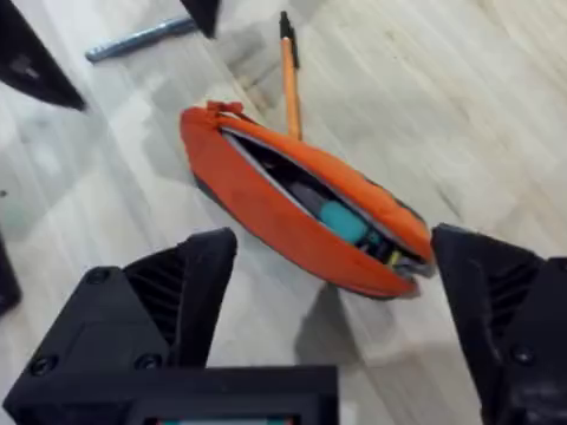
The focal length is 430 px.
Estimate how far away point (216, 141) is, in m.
0.318
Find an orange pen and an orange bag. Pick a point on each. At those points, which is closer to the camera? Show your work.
Orange pen: at (291, 63), depth ≈ 41.8 cm
Orange bag: at (248, 159), depth ≈ 30.3 cm
Depths: 30.3 < 41.8
Closer: orange bag
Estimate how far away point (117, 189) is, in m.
0.428
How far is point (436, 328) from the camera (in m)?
0.341
